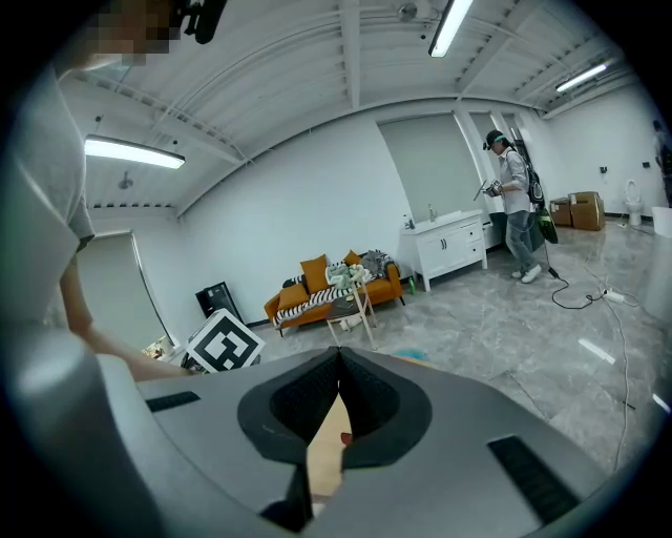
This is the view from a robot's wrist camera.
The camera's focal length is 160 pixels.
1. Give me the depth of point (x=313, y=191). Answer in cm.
Approx. 215.7 centimeters
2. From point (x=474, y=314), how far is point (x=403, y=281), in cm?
Approx. 123.2 centimeters
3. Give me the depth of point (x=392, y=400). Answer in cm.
Approx. 6.2 centimeters
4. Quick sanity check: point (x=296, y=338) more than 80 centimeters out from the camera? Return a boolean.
True
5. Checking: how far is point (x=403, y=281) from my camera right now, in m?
Approx. 2.328 meters
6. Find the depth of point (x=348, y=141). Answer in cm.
Approx. 195.4 centimeters
